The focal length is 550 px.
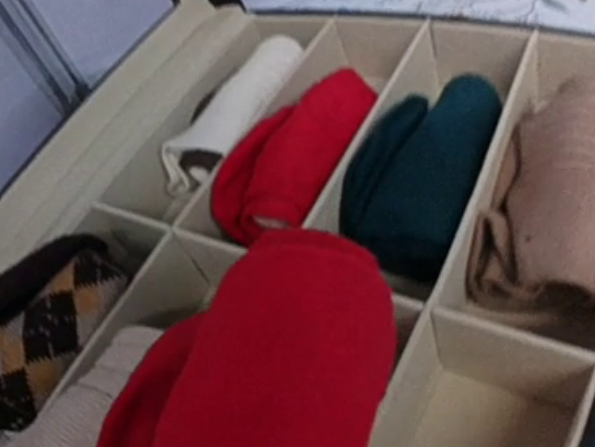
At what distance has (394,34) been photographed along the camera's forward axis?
292 millimetres

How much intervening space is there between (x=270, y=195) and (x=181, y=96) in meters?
0.113

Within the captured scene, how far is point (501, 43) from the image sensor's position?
0.854ft

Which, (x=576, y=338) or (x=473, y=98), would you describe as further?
(x=473, y=98)

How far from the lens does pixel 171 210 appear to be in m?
0.294

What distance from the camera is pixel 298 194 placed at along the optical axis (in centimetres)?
22.9

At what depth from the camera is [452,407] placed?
0.649ft

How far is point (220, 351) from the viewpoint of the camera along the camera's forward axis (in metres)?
0.082

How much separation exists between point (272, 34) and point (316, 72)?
0.054 m

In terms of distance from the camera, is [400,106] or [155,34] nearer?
[400,106]

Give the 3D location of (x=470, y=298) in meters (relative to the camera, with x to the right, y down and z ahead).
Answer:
(0.070, 0.029, 0.215)

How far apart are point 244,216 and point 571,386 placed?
14.9 centimetres

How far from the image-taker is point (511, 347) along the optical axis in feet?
0.545

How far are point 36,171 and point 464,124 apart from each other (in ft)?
0.697

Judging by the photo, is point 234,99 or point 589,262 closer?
point 589,262

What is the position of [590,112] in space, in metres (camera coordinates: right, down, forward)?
(0.116, -0.044, 0.197)

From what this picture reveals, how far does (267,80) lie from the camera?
284mm
